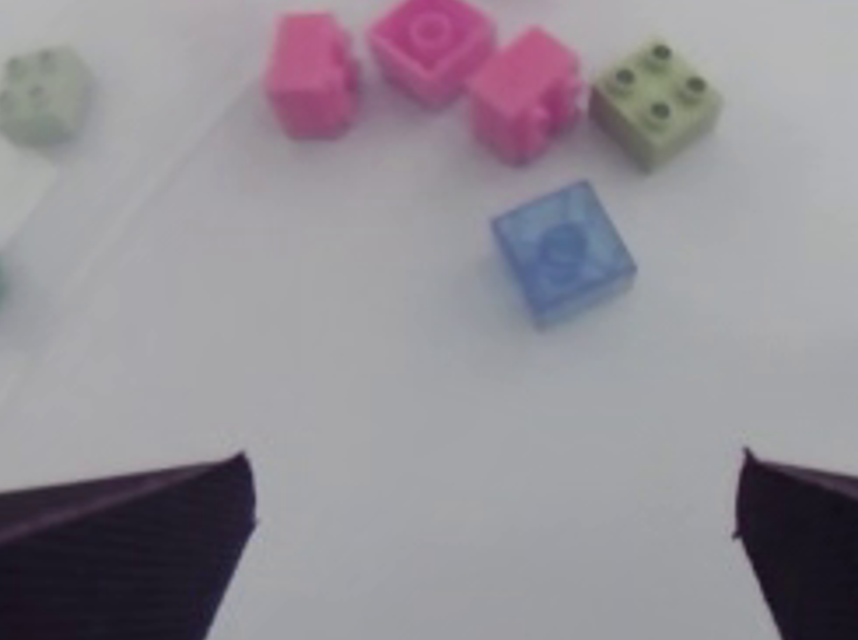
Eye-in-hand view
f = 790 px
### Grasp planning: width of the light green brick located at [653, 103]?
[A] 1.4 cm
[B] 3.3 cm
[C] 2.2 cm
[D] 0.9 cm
[B] 3.3 cm

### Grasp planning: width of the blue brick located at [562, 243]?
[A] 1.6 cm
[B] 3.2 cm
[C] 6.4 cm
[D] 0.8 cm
[B] 3.2 cm

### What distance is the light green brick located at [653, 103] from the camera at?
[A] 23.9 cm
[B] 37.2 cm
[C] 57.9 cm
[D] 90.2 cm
[A] 23.9 cm

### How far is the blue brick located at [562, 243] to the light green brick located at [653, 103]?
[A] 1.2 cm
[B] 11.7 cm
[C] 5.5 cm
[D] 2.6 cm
[C] 5.5 cm

